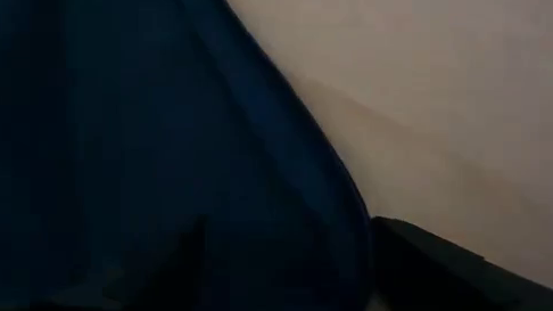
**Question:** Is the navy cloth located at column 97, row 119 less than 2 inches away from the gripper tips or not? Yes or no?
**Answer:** No.

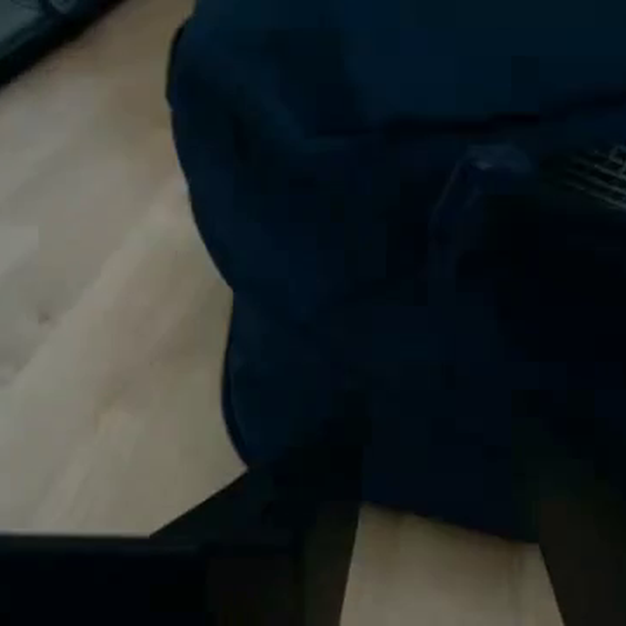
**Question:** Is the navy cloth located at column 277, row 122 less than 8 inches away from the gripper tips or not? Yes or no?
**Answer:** Yes.

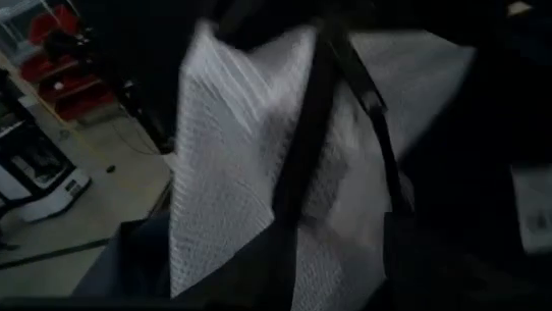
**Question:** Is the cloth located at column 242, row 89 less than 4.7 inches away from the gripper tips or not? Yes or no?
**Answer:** Yes.

